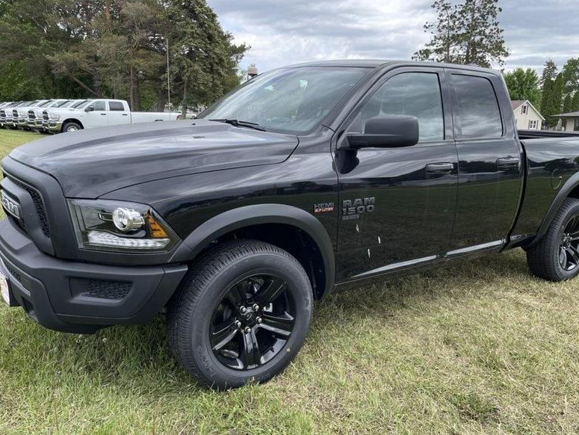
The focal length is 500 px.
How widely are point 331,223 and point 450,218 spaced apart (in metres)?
1.05

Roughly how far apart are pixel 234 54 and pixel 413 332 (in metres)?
40.6

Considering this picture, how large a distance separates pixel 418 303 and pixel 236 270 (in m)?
1.97

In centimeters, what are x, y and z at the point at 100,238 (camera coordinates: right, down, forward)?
(-85, 9, 226)

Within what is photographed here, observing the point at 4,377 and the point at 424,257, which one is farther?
the point at 424,257

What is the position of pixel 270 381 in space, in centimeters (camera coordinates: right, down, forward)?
(-11, 92, 277)

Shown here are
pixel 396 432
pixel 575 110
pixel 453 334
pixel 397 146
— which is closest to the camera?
pixel 396 432

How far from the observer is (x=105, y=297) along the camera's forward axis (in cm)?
232

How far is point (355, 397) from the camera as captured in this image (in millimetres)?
2644

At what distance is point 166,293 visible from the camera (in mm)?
2355

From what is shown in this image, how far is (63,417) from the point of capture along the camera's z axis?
7.86ft

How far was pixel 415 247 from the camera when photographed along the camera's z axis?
131 inches

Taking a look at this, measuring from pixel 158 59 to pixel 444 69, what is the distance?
3654 centimetres

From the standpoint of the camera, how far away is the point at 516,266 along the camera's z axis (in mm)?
4911

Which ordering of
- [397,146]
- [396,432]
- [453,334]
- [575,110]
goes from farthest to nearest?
[575,110]
[453,334]
[397,146]
[396,432]

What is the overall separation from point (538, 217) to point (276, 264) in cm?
259

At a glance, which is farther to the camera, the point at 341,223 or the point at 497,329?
the point at 497,329

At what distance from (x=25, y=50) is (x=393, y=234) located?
138 ft

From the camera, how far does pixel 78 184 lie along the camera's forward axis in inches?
89.5

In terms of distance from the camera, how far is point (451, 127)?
3.50 m

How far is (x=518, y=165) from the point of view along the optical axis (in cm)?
375

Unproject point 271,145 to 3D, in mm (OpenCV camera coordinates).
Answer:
(-97, -392, 2724)

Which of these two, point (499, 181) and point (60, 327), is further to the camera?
point (499, 181)
